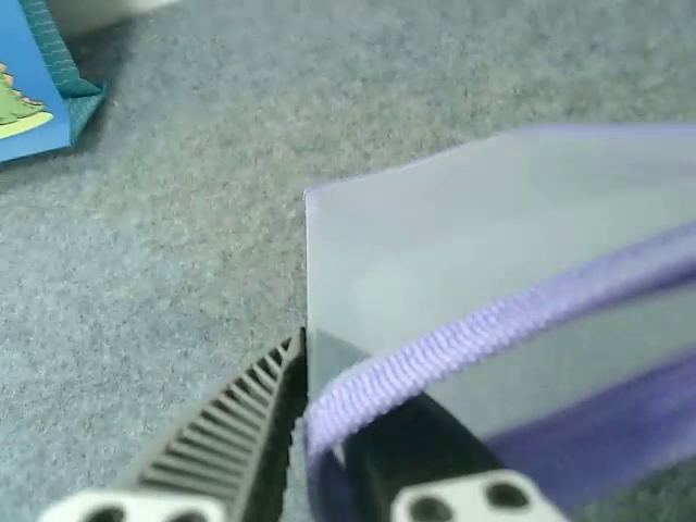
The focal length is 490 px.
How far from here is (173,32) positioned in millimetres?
432

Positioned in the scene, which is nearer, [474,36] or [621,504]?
[621,504]

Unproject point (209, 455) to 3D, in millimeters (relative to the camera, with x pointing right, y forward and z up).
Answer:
(-24, 87, -34)

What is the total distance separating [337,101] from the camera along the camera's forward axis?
0.340 m

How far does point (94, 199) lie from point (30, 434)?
16.9 cm

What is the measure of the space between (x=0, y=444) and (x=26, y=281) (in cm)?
11.5

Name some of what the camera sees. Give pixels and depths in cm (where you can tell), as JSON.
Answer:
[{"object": "blue card", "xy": [27, 82], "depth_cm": 37.1}, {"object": "woven zip tape", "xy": [468, 327]}]

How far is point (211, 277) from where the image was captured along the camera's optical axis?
31.2cm

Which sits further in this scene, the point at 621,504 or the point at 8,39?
the point at 8,39

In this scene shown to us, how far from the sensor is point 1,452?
1.005 ft

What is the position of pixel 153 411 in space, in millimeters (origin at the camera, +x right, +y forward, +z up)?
(-111, 286, -87)

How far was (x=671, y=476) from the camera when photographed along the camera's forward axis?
0.201 m

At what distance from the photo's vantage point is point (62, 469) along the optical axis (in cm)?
28.8

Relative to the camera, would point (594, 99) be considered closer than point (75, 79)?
Yes

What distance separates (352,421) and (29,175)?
425mm

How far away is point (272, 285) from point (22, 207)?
246 mm

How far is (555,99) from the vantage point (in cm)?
28.8

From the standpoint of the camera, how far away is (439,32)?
33.7cm
